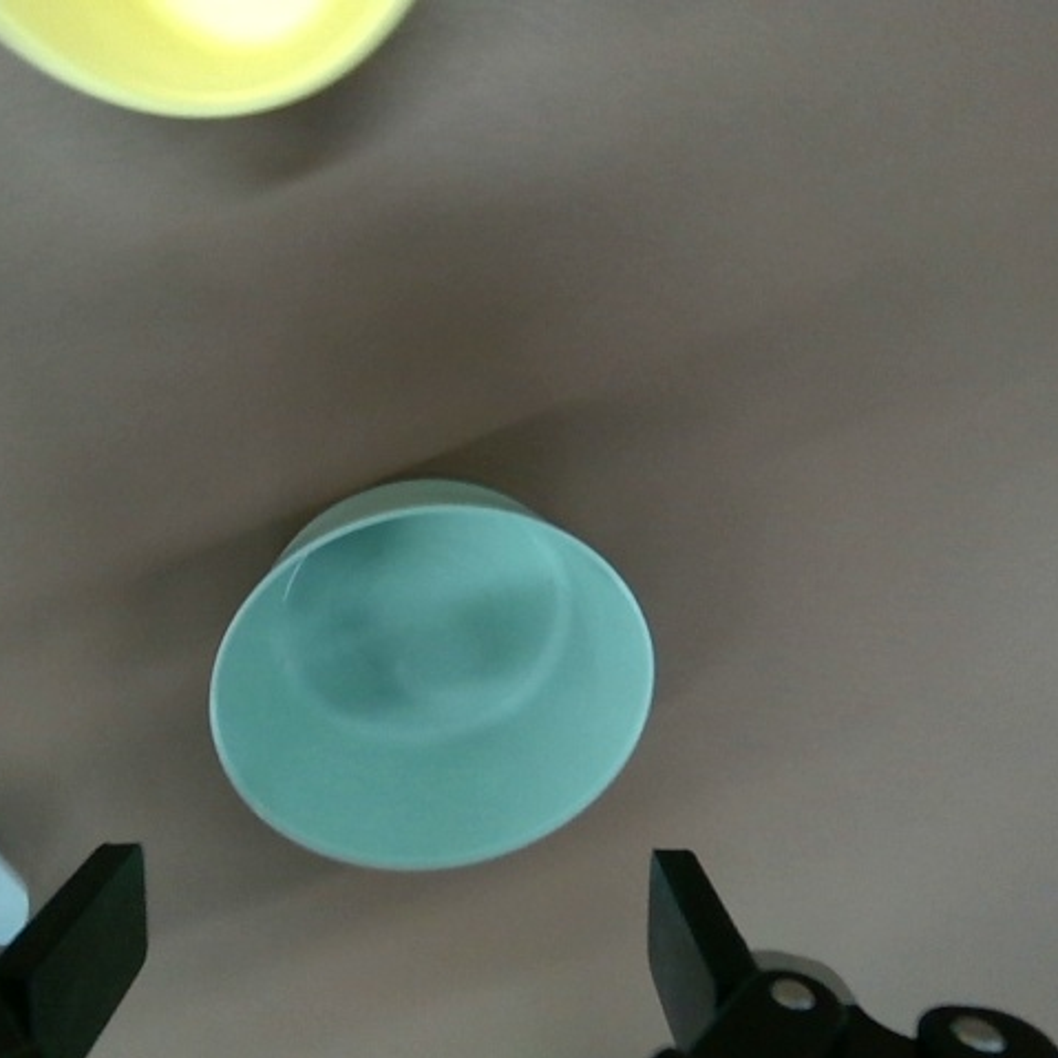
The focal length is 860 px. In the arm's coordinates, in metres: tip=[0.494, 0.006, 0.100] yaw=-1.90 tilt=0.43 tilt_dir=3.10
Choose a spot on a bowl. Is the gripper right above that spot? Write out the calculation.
Bowl: at (431, 674)
Spot straight below the gripper: (372, 571)
Offset right in the picture: about 0.017 m
Offset up in the picture: about -0.041 m
Picture right, in the arm's axes = (cos(yaw), sin(yaw)) = (cos(-1.90), sin(-1.90)) = (-0.323, -0.946)
Picture up, in the arm's axes = (-sin(yaw), cos(yaw)) = (0.946, -0.323)
Move = offset right * picture right + offset up * picture up = 0.017 * (-0.323, -0.946) + (-0.041) * (0.946, -0.323) = (-0.044, -0.003) m
Target = tip + move = (0.494, 0.006) + (-0.044, -0.003) = (0.450, 0.003) m
Length of the move = sqrt((-0.044)^2 + (-0.003)^2) = 0.044 m
Lined up (within 0.02 m)? 0.044 >= 0.02, so no
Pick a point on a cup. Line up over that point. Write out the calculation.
Cup: at (186, 45)
Spot straight below the gripper: (372, 571)
Offset right in the picture: about -0.032 m
Offset up in the picture: about 0.141 m
Picture right, in the arm's axes = (cos(yaw), sin(yaw)) = (cos(-1.90), sin(-1.90)) = (-0.323, -0.946)
Picture up, in the arm's axes = (-sin(yaw), cos(yaw)) = (0.946, -0.323)
Move = offset right * picture right + offset up * picture up = -0.032 * (-0.323, -0.946) + 0.141 * (0.946, -0.323) = (0.144, -0.015) m
Target = tip + move = (0.494, 0.006) + (0.144, -0.015) = (0.638, -0.009) m
Length of the move = sqrt(0.144^2 + (-0.015)^2) = 0.145 m
Lined up before moving (within 0.02 m)? 0.145 >= 0.02, so no
